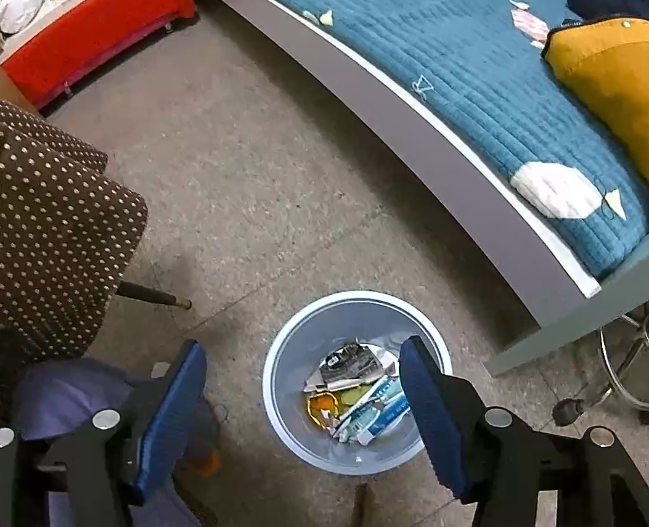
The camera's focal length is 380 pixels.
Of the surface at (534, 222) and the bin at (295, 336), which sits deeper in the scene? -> bin at (295, 336)
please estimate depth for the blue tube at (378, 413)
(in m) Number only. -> 0.615
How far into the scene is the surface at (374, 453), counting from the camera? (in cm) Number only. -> 54.6
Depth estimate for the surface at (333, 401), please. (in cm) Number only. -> 64.9
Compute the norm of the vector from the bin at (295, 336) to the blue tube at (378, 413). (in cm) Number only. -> 22.2
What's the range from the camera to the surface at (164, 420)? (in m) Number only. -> 0.078
